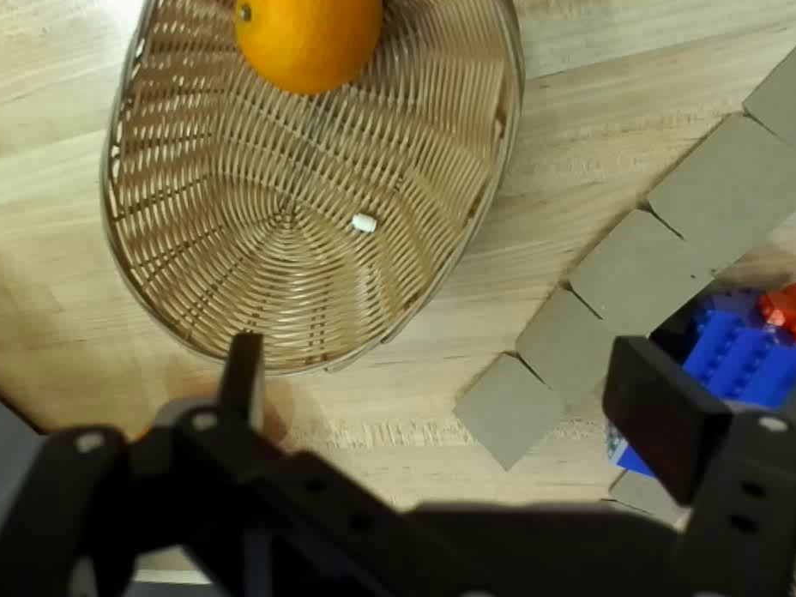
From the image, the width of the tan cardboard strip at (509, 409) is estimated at 4.5 cm.
